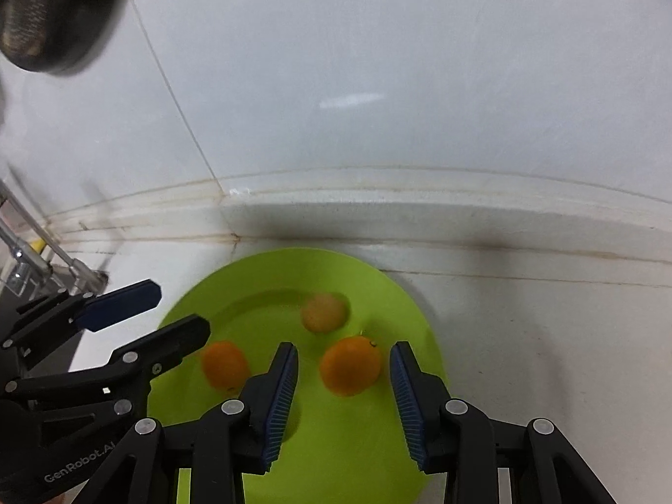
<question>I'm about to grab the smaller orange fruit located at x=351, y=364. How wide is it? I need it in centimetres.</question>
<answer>Somewhere near 3.5 cm.</answer>
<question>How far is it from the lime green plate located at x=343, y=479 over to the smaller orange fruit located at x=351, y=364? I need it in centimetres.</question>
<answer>Roughly 6.9 cm.</answer>
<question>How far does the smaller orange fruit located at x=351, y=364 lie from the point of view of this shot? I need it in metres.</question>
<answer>The smaller orange fruit located at x=351, y=364 sits about 0.156 m away.</answer>
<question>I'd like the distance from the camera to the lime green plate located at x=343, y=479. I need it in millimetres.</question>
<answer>Somewhere near 140 mm.</answer>
